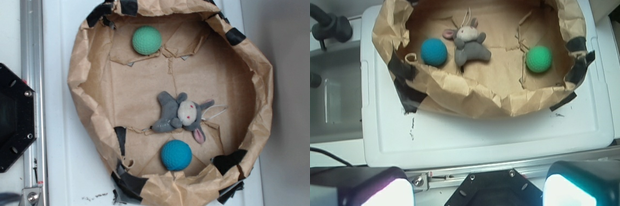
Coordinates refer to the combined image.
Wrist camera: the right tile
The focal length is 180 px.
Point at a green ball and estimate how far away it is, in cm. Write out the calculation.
Pixel: (539, 59)
Opposite edges: (526, 59), (552, 59)
Span in the image = 552 - 526 = 26 px
True span ≈ 3.8 cm
Depth = focal length · true span / span in the image = 180 · 3.8 / 26 = 26.3 cm
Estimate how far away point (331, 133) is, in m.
0.310
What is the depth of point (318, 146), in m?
0.306
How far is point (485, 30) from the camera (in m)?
0.308
